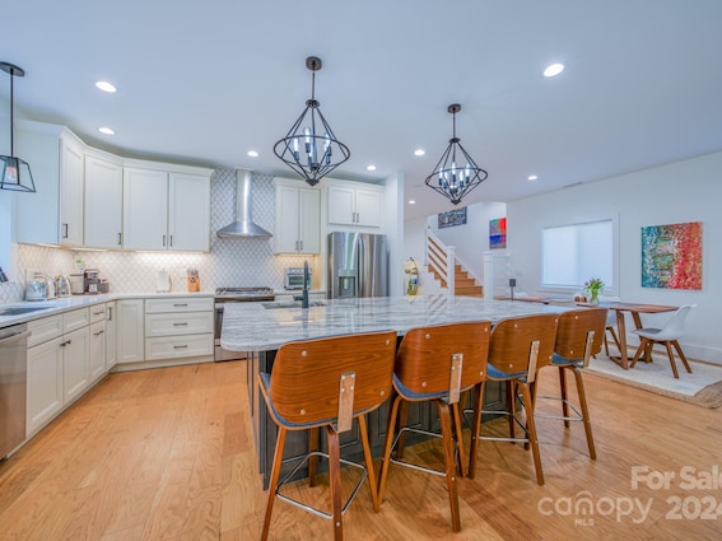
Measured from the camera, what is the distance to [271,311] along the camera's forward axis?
2.14 m

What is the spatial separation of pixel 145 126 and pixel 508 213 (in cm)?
636

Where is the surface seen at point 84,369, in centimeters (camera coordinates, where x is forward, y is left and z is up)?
(265, 249, -90)

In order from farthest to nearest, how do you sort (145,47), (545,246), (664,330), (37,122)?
(545,246) → (664,330) → (37,122) → (145,47)

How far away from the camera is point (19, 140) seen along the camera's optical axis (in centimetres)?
268

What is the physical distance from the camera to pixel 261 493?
5.27 ft

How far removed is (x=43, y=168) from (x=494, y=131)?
14.6 feet

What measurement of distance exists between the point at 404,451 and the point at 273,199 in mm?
3822

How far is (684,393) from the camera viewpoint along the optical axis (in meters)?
2.89

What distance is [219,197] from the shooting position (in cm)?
427

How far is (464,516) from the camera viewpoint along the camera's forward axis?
1.48 m

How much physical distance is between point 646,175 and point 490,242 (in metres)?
3.47

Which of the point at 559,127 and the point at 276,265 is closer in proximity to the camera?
the point at 559,127

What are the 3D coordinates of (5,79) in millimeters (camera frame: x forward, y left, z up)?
(2262, 2746, 1475)

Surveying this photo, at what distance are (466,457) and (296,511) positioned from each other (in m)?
1.10

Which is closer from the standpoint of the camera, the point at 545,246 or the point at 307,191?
the point at 307,191

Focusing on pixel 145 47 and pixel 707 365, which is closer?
pixel 145 47

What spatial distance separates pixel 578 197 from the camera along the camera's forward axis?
5.27 metres

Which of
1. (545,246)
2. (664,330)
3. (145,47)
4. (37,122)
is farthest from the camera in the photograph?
(545,246)

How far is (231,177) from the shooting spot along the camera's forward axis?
4.34 meters

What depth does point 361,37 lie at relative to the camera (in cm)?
189

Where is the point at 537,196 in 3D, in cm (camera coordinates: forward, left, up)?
(590, -344, 143)

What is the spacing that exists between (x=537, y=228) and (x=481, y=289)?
93.5 inches
